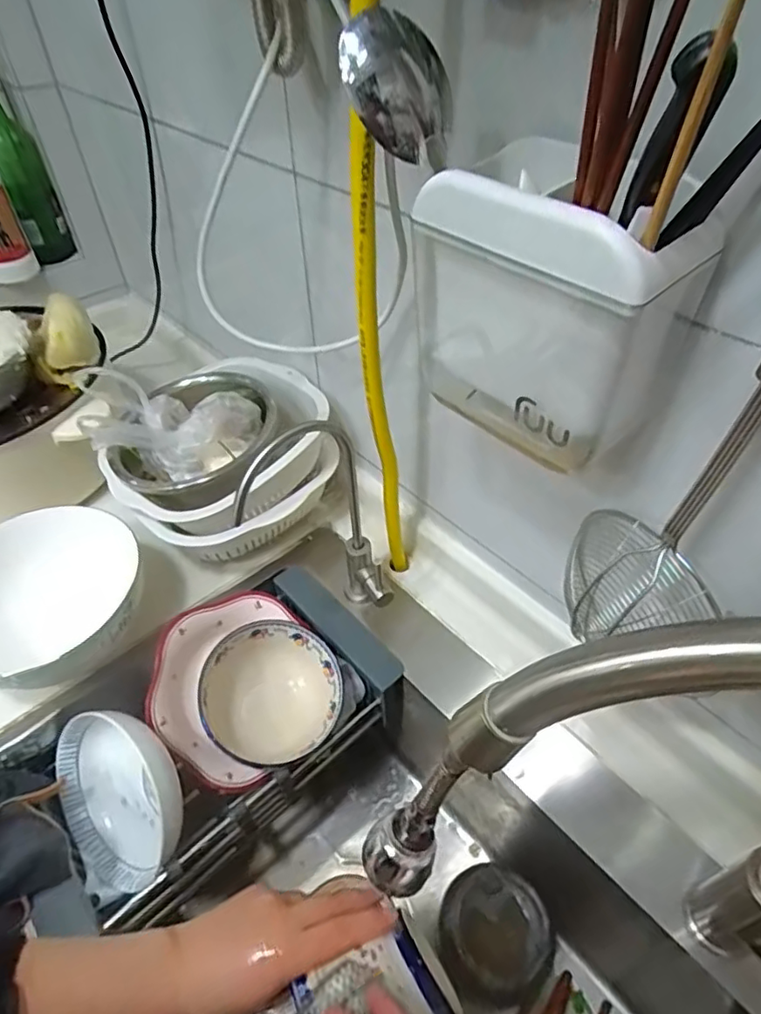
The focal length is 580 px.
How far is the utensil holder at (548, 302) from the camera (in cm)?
35.5
